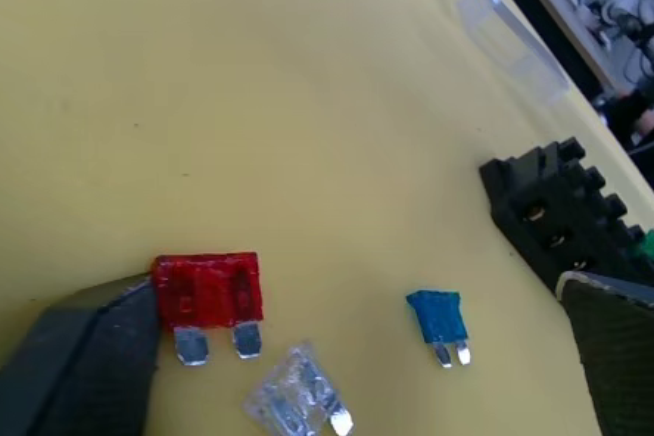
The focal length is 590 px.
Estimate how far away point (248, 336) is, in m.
0.108
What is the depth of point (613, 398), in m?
0.086
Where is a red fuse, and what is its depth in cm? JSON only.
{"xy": [202, 290], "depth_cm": 10.1}
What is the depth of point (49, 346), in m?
0.067
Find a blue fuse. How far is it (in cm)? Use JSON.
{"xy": [435, 307], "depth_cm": 15.8}
